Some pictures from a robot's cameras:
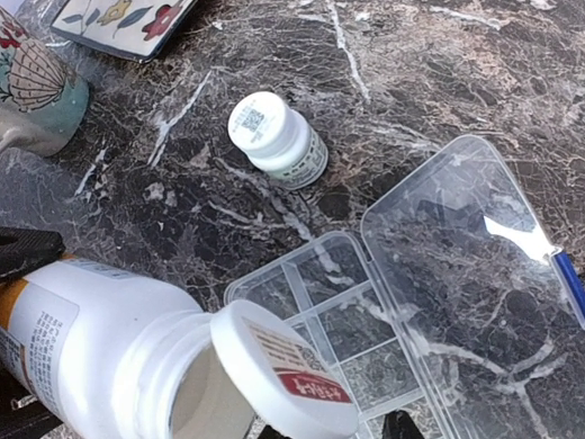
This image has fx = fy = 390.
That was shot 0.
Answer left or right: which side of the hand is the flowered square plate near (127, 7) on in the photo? left
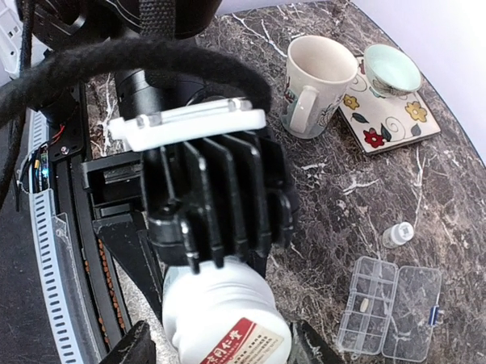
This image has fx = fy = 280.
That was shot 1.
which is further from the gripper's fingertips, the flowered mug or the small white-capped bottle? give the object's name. flowered mug
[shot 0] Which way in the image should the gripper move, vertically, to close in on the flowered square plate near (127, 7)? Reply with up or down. up
